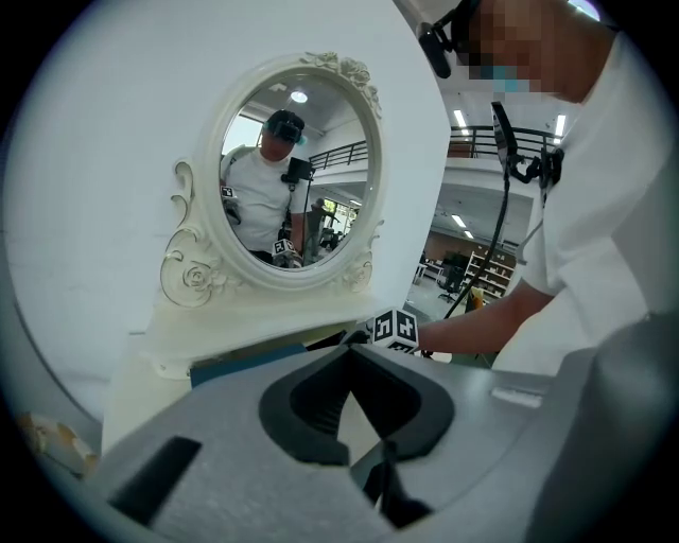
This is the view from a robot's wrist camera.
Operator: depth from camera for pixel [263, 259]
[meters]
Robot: 0.397 m
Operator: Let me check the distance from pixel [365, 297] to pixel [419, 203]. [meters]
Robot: 0.635 m
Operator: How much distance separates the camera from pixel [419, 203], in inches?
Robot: 33.0 in
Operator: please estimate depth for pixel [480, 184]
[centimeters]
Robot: 209.8 cm
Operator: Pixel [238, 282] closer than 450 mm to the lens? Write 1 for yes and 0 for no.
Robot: 1
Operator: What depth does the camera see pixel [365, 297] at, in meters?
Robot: 0.684 m
